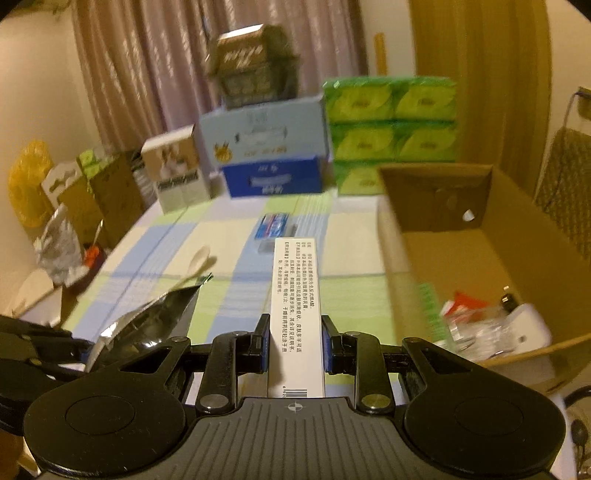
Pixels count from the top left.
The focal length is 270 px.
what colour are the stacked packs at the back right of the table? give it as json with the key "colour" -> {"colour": "green"}
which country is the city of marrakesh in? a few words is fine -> it's in morocco
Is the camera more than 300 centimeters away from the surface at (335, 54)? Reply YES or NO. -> NO
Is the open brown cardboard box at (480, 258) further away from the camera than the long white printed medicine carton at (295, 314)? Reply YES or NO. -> YES
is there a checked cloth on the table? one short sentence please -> yes, the table has a checked cloth on it.
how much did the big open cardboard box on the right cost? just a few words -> can't tell from the photo
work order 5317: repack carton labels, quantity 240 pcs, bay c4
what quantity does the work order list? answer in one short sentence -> the work order lists 240 pcs.
